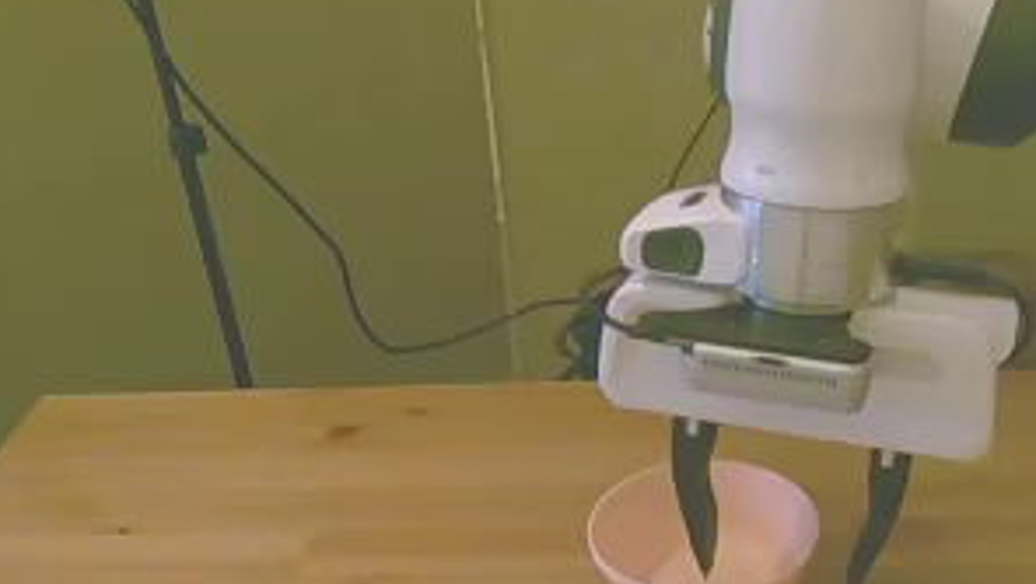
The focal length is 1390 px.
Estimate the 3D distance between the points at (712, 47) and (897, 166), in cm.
11.0
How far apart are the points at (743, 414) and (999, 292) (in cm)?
13.7
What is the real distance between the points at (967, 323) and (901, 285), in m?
0.038
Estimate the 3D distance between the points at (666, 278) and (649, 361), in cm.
5.0
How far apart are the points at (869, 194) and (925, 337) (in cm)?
7.6
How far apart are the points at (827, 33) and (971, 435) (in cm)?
20.2
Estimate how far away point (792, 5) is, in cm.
57.4
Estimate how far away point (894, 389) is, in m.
0.663
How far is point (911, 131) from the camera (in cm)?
69.1
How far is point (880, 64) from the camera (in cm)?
58.4
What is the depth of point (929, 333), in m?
0.645
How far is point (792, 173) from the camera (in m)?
0.607
